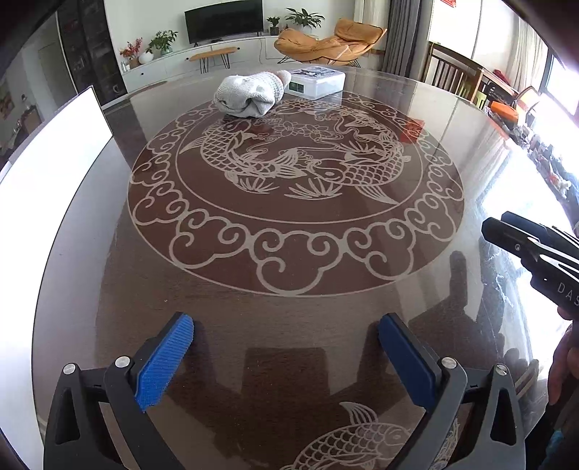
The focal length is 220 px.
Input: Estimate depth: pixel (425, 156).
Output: 19.4cm
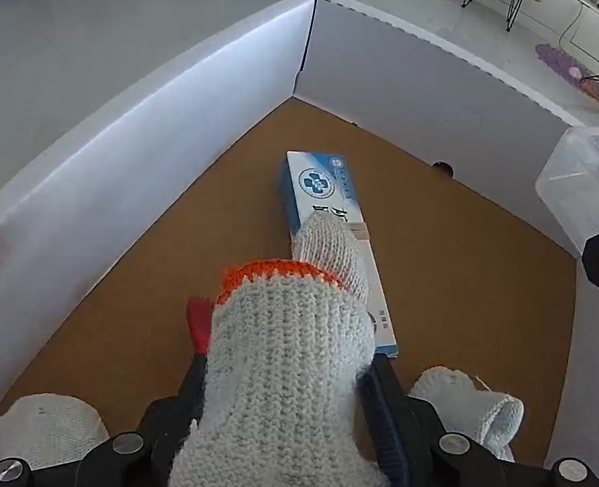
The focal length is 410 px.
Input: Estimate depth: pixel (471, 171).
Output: 31.6cm
